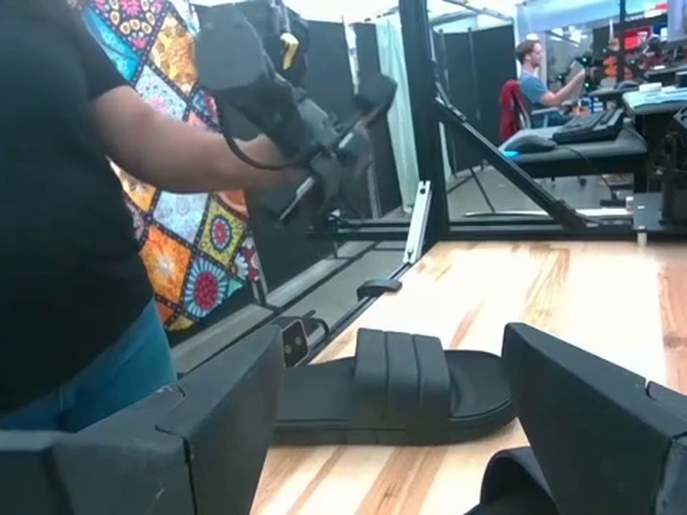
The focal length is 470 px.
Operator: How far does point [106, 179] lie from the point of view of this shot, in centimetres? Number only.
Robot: 50.4
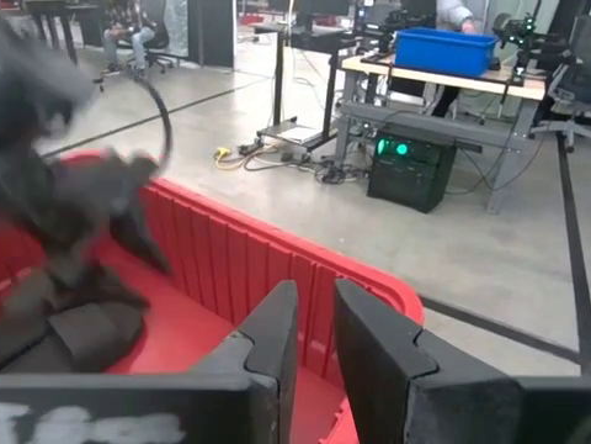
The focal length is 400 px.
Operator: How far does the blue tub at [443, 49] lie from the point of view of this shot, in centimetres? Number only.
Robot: 268.8
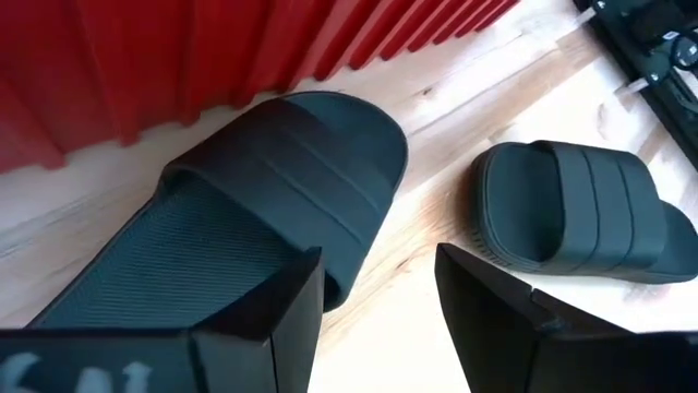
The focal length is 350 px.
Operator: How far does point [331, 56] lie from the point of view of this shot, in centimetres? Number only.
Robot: 22.1
